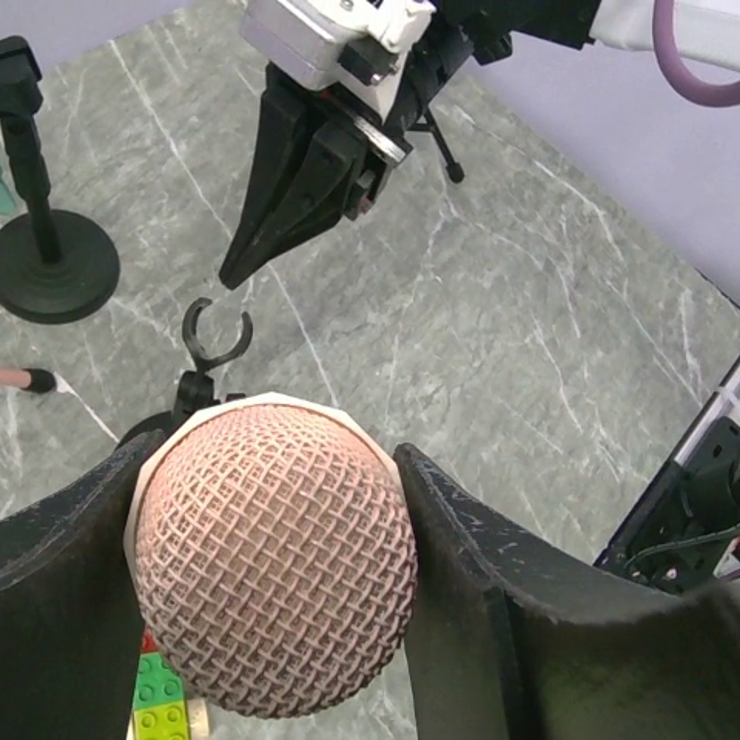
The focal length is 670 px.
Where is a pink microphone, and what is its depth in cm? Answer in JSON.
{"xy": [270, 535], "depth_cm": 9.9}
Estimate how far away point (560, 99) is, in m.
0.782
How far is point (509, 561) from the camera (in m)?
0.082
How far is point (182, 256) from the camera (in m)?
0.615
